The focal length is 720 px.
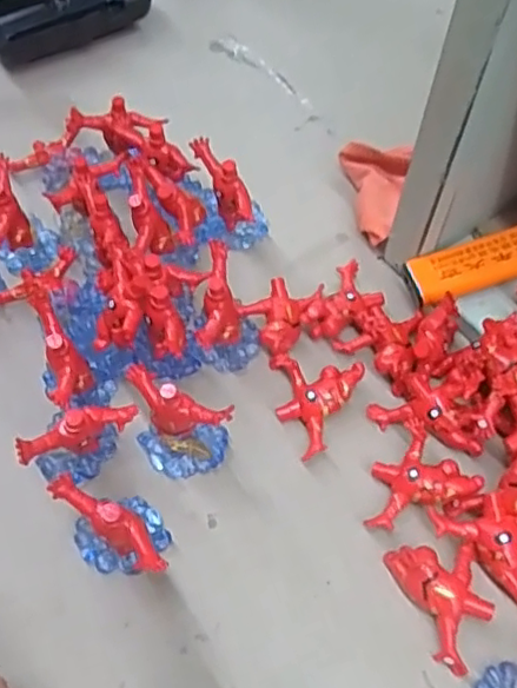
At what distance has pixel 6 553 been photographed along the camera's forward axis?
292mm

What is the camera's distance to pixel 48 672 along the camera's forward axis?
0.272 m

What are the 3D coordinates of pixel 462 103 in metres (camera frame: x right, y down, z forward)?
(0.077, -0.091, 0.279)

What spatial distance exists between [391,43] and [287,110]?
15.8cm

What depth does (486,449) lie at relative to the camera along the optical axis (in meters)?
0.323

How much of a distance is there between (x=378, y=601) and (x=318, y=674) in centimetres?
3.8

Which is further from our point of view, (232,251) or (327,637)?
(232,251)

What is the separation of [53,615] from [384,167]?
28.2 centimetres

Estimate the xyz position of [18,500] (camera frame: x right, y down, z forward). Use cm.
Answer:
(-10.3, 6.7, 30.3)

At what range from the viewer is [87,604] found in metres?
0.286

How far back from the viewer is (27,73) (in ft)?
1.467

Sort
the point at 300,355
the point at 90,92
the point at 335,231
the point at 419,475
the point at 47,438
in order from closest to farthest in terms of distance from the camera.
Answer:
the point at 47,438
the point at 419,475
the point at 300,355
the point at 335,231
the point at 90,92

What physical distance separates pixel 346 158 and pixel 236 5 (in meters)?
0.173

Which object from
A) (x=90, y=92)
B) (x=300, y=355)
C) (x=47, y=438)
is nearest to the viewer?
(x=47, y=438)

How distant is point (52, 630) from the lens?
281 millimetres

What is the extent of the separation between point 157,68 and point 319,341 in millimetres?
217

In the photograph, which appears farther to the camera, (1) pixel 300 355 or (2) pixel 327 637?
(1) pixel 300 355

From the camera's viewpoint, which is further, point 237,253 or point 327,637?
point 237,253

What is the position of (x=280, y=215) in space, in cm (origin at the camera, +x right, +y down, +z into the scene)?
(1.2, -7.0, 39.5)

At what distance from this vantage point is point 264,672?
27.6 cm

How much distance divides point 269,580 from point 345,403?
8.6 cm

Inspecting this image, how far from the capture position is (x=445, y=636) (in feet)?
0.914

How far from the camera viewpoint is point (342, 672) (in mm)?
277
